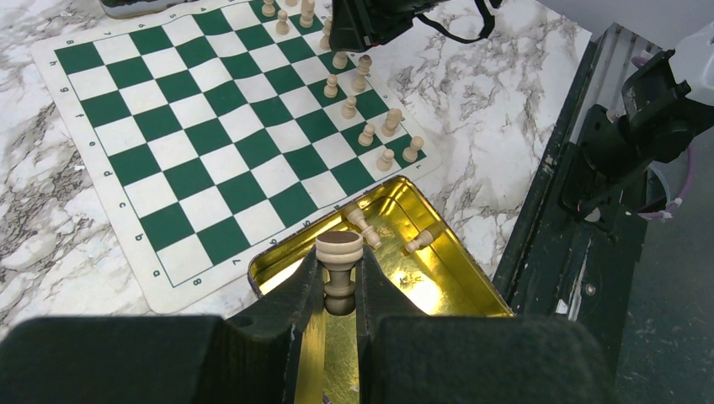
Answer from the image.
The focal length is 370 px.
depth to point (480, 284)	0.329m
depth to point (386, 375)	0.034m
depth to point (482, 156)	0.447m
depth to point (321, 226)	0.327m
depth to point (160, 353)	0.032m
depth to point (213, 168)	0.365m
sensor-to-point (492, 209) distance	0.419m
